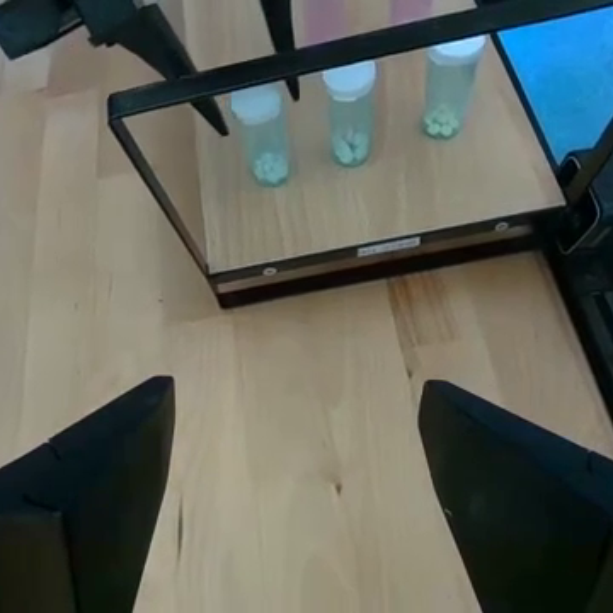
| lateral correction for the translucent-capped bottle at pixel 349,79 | 3.9 centimeters to the right |
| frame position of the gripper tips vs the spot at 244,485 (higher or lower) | higher |
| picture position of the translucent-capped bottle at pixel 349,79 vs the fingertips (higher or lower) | higher |
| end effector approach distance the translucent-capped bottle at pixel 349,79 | 19.9 centimeters |
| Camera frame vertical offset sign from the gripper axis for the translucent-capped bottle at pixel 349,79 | up |
